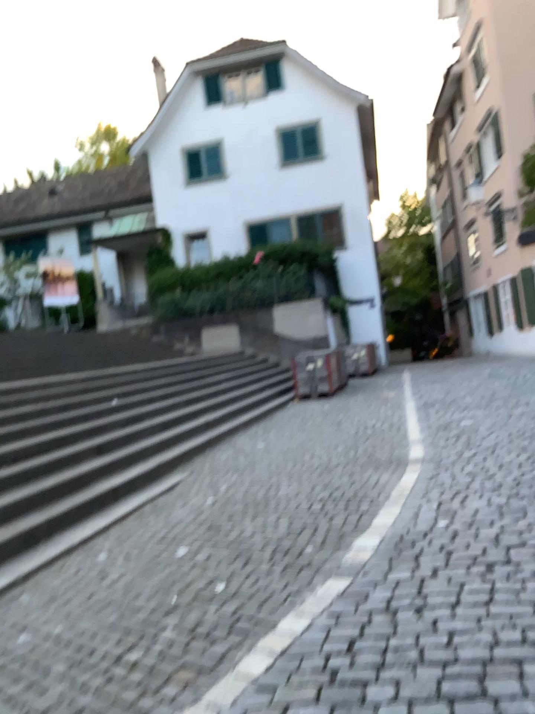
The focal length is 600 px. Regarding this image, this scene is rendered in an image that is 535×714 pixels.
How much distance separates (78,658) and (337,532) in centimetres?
192

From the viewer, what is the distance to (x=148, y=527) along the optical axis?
4680 millimetres

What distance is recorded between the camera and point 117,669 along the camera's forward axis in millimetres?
2689

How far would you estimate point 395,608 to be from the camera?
114 inches

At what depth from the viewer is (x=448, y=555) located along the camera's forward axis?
3.46 metres

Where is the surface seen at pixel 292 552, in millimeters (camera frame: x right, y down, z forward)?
(172, 1319, 3900)

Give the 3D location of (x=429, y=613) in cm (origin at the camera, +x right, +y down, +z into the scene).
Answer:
(76, 123, 280)

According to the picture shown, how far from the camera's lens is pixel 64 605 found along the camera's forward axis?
3.43 metres

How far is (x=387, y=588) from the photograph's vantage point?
315 cm

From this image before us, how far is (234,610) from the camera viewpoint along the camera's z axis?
315 centimetres

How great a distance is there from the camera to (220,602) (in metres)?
3.28

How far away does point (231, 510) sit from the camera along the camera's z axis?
4.94m

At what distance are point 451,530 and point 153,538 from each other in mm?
2114

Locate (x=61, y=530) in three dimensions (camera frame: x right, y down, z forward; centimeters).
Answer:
(-155, 137, 454)
